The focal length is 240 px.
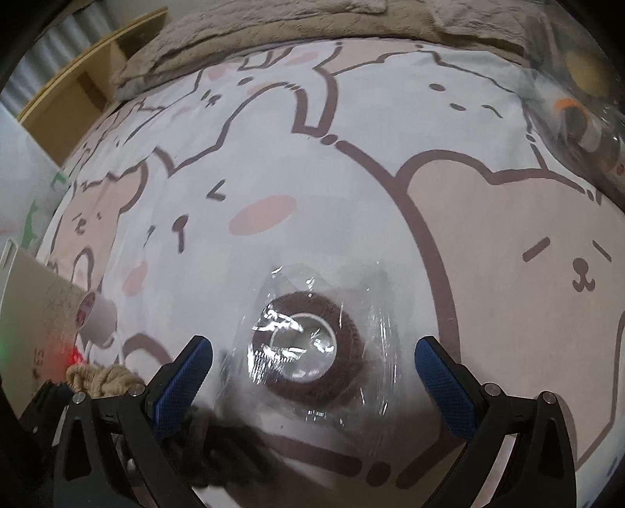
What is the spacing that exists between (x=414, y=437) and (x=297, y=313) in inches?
3.56

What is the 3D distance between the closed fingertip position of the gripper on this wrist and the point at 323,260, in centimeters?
4.2

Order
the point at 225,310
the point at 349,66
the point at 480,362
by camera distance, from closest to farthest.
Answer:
the point at 480,362, the point at 225,310, the point at 349,66

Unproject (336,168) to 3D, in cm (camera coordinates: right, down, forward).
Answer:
(1.5, -7.2, 16.1)

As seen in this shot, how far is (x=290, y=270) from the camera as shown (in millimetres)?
137

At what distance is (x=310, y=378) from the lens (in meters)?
0.112

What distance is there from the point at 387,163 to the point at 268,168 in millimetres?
90

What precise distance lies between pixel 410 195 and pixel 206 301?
147 mm

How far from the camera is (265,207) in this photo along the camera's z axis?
0.160m

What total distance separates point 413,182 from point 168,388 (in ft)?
0.569

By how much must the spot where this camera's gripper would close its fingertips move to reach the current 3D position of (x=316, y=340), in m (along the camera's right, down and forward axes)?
(0.000, 0.000, -0.010)

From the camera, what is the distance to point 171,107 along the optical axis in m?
0.307

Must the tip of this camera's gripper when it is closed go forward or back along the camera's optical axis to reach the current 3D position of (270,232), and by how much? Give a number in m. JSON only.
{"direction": "forward", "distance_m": 0.021}

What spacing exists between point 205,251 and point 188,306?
1.59 inches

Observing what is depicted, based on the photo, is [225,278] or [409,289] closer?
[409,289]

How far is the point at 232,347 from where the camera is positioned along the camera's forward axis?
0.412 ft

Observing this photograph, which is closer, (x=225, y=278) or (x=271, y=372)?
(x=271, y=372)

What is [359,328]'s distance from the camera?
0.117m

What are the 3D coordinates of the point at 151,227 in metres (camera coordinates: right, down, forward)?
(-0.154, -0.039, 0.188)

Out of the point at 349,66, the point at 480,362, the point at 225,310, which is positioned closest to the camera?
the point at 480,362

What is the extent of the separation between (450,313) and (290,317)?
85 mm

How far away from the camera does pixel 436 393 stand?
0.082 metres

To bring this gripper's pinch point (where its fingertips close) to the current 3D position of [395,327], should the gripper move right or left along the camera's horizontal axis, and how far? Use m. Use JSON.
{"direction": "right", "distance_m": 0.039}

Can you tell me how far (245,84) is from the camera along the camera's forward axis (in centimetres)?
26.0

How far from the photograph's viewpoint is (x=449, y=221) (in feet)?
0.423

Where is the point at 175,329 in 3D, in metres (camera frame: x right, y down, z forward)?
(-0.092, 0.040, 0.138)
